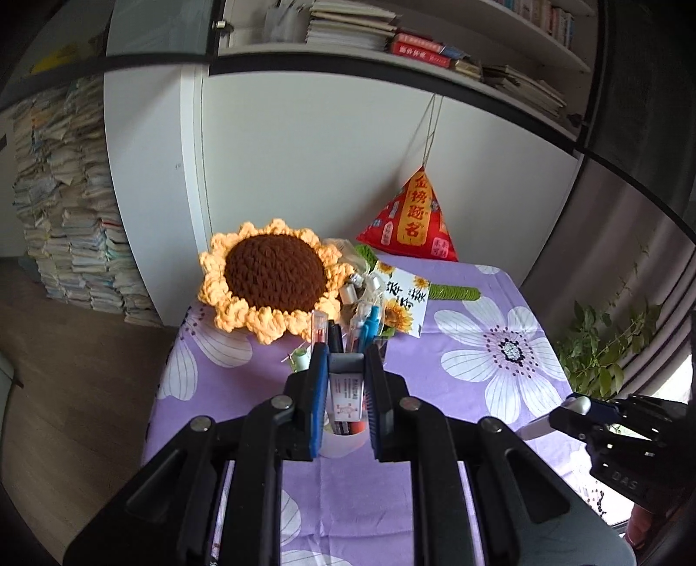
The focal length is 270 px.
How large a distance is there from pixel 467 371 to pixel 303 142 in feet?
1.751

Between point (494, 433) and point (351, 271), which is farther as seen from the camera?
point (351, 271)

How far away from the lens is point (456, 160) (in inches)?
22.21

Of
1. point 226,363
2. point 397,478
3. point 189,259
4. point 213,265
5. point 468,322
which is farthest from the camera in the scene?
point 189,259

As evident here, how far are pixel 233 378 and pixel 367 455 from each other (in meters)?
0.169

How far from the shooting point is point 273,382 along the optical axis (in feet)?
0.911

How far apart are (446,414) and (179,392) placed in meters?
0.310

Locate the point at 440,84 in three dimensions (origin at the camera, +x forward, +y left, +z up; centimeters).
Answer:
(44.9, -20.4, 44.7)

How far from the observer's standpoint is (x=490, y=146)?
537mm

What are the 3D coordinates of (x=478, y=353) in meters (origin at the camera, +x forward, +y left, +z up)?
(0.348, -0.188, -0.101)

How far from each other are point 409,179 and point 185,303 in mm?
736

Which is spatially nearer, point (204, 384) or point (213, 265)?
point (204, 384)

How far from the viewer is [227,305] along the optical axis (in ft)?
0.930

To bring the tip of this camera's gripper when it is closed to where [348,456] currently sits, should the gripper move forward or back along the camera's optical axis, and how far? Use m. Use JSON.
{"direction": "forward", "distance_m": 0.096}

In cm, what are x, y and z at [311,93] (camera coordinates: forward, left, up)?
(44.1, 7.8, 39.1)

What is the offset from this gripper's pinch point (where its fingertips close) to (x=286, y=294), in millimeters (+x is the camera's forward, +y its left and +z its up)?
(171, 72, 23)

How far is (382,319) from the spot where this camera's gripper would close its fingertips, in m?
0.196

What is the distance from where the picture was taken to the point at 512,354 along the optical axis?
352 millimetres

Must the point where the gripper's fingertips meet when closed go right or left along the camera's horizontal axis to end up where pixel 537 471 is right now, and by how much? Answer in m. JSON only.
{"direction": "right", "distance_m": 0.049}

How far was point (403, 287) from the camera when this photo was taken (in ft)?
1.258

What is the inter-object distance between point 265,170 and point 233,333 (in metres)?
0.403

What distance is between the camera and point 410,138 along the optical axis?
1.723 ft

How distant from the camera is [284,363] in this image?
0.976 feet

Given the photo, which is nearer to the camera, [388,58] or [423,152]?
[388,58]

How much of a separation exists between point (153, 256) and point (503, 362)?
2.732 ft

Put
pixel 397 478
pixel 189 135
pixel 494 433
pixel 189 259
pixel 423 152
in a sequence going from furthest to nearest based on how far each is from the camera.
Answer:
pixel 189 259
pixel 423 152
pixel 189 135
pixel 397 478
pixel 494 433

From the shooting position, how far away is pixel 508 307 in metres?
0.433
